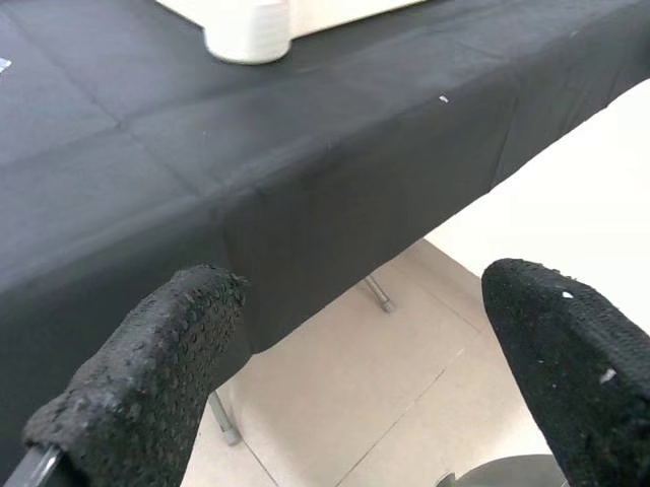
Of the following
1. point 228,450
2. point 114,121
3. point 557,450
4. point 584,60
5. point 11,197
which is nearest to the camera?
point 557,450

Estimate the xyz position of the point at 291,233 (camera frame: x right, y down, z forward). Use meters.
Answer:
(-0.020, -0.005, 0.232)

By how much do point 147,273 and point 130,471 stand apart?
0.436 ft

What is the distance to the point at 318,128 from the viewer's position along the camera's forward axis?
0.775 ft

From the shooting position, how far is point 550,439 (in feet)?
0.25

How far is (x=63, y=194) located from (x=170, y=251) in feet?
0.18

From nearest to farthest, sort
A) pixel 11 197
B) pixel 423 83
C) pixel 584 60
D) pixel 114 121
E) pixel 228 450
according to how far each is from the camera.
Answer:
pixel 11 197, pixel 114 121, pixel 423 83, pixel 584 60, pixel 228 450

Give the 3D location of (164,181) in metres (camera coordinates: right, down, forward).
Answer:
(-0.078, -0.030, 0.197)

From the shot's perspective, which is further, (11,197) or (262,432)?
(262,432)

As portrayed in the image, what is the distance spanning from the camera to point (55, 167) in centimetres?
19.6

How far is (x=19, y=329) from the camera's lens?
6.05 inches

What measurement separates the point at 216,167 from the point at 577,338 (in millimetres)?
177

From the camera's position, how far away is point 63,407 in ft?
0.17

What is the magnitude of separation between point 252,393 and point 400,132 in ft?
2.45

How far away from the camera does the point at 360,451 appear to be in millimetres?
813

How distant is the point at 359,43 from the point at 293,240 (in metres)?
0.19

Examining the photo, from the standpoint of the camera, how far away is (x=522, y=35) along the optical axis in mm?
391

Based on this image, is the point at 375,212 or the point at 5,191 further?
the point at 375,212

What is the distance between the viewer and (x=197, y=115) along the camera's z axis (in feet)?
0.78

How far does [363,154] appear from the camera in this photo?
243mm

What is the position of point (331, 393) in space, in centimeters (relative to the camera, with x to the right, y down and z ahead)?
(0.6, 32.1, 88.8)

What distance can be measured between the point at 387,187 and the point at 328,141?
0.06 meters

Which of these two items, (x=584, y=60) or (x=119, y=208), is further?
(x=584, y=60)
